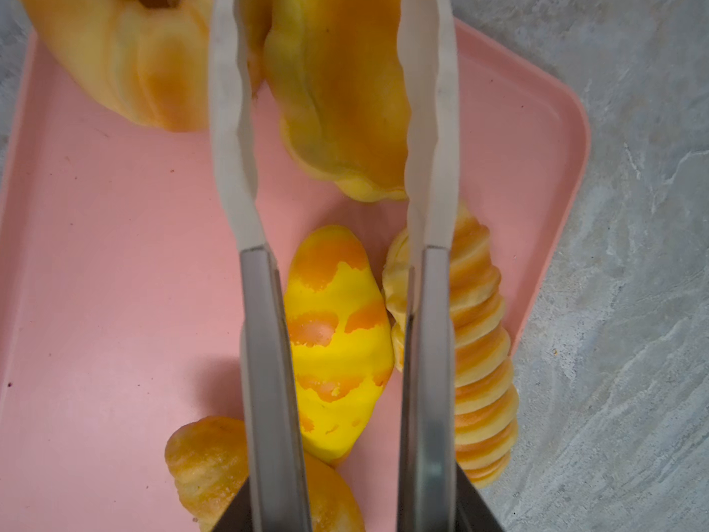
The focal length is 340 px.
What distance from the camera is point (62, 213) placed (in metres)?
0.16

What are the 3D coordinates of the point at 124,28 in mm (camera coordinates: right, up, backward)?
(-73, 70, -110)

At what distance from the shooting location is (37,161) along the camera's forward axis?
0.15 meters

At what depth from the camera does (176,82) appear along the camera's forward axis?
0.12m

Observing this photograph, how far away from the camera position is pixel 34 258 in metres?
0.16

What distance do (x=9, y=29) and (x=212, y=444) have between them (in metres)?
0.19

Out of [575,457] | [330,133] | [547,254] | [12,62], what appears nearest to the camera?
[330,133]

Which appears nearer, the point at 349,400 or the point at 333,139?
the point at 333,139

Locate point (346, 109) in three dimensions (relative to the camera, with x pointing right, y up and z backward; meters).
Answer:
(-0.003, 0.054, -0.128)

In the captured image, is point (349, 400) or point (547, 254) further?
point (547, 254)

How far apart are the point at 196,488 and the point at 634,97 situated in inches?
12.63

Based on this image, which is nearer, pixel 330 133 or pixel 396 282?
pixel 330 133

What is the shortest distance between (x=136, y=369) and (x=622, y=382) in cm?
33.3

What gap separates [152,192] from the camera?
16.3cm

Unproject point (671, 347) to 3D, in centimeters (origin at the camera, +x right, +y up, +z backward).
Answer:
(24.8, -6.0, -26.3)

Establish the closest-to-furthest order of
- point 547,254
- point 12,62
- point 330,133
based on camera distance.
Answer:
point 330,133
point 12,62
point 547,254

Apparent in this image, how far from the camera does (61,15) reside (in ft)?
0.35

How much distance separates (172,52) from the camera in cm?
11.5

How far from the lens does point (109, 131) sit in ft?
0.51

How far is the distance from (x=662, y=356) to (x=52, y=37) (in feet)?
1.29

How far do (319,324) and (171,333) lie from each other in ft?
0.27

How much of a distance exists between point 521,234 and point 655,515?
292 millimetres

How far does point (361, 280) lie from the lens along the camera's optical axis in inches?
6.31
